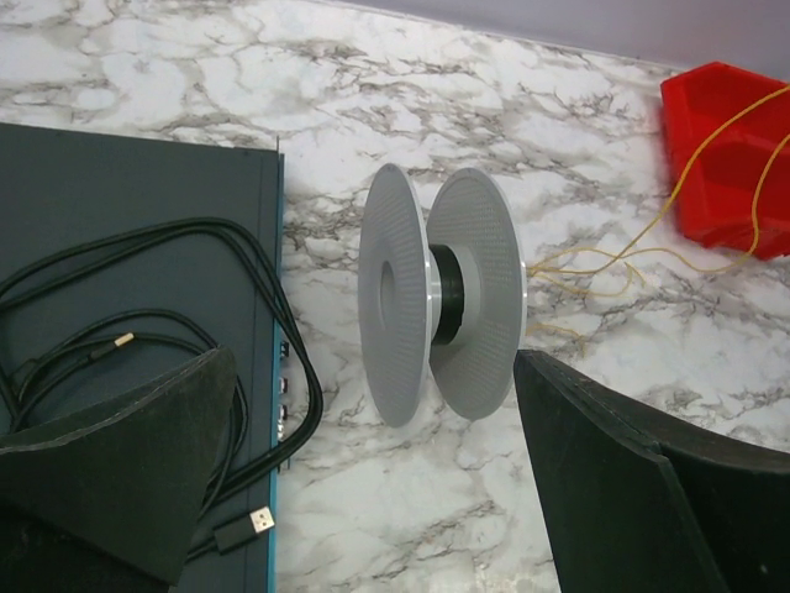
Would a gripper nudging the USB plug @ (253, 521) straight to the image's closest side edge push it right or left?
left
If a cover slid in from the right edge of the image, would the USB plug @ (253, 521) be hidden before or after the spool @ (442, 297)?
after
